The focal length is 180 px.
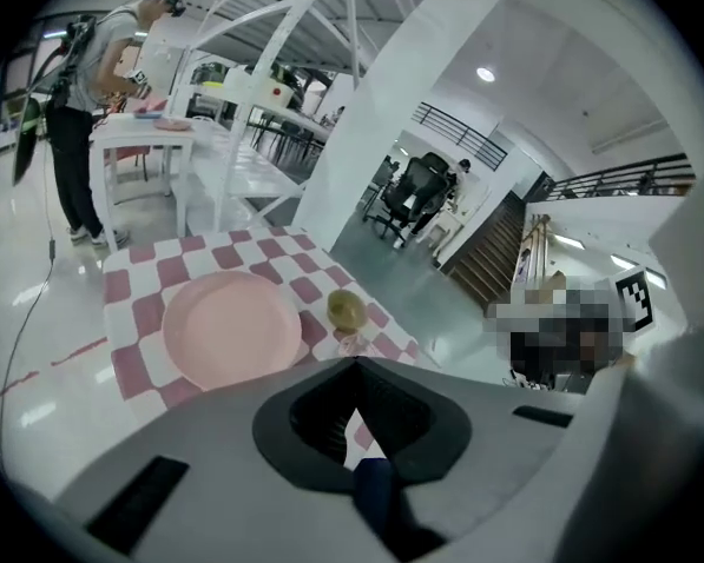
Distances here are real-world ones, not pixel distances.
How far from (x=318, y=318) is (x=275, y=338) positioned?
0.403 ft

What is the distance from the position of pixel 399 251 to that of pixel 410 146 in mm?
4912

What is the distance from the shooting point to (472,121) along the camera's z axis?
362.7 cm

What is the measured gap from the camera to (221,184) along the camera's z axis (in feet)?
1.85

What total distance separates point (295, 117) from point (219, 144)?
949mm

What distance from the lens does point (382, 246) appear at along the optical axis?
2.12 metres

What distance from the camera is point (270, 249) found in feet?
1.65

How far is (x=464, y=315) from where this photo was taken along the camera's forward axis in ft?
6.63

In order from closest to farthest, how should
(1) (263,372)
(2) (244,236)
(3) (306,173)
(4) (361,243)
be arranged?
(1) (263,372) → (2) (244,236) → (4) (361,243) → (3) (306,173)

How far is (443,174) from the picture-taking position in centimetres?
162.1

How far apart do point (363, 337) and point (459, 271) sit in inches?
106.60

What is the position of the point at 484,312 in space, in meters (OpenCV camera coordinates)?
(2.083, 0.518, 2.426)

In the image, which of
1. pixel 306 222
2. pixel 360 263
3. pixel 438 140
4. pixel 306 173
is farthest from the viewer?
pixel 438 140

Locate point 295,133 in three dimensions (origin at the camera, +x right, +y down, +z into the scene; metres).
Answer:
(-1.146, -2.955, 2.816)

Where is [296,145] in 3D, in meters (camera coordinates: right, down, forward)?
(-1.341, -3.254, 3.493)

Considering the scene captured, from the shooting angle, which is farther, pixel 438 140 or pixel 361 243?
pixel 438 140

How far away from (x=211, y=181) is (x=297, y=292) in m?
0.78

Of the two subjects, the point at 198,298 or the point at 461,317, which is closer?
the point at 198,298

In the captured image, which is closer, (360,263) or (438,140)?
(360,263)

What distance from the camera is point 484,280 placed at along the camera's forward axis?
2575mm

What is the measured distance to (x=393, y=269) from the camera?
6.152 feet

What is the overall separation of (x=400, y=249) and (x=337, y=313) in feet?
6.84

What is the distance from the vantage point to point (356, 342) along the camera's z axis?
1.428 feet
